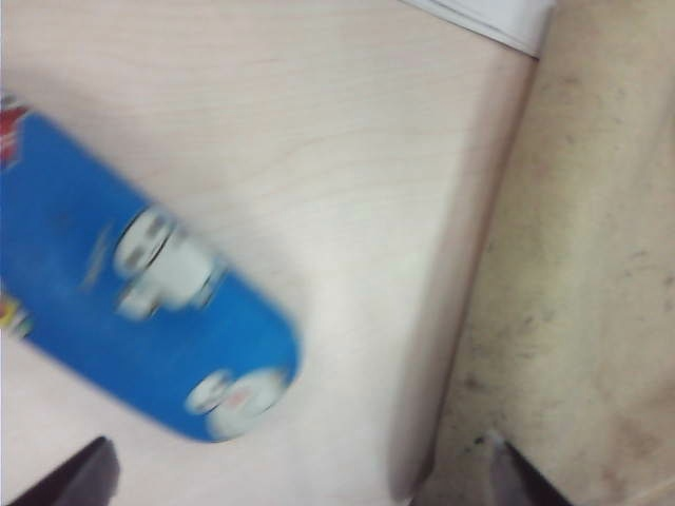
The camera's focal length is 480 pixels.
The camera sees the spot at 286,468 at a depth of 23.6 cm.
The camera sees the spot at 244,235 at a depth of 20.8 cm.
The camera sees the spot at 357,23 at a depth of 21.0 cm.
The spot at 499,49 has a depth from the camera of 23.8 cm.
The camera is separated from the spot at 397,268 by 23.9 cm.
